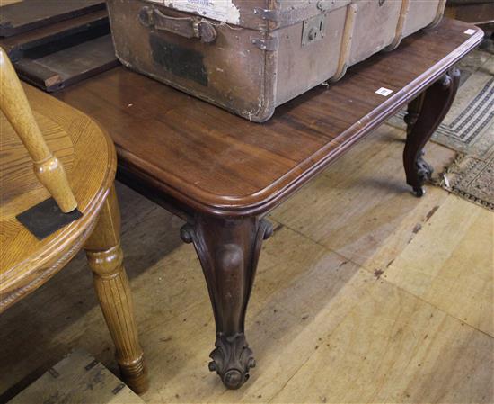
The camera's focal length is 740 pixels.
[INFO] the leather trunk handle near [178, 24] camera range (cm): 212
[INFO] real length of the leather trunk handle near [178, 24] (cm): 23
